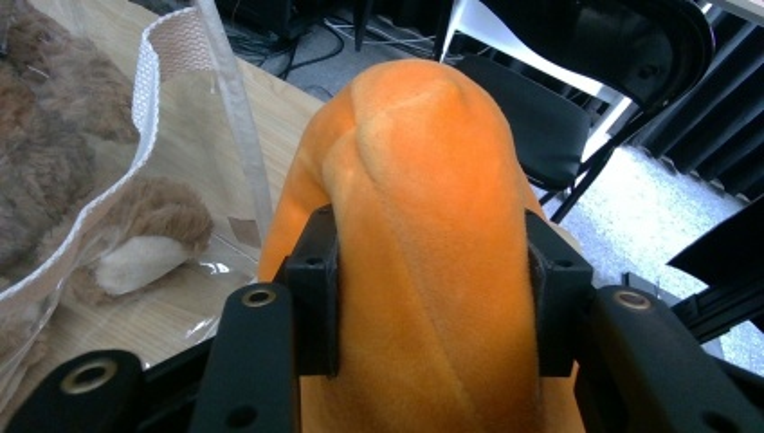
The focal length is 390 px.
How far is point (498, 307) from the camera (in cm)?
7.4
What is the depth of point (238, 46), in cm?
151.1
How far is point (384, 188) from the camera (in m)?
0.079
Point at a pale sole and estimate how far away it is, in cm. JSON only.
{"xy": [148, 248], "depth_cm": 21.4}
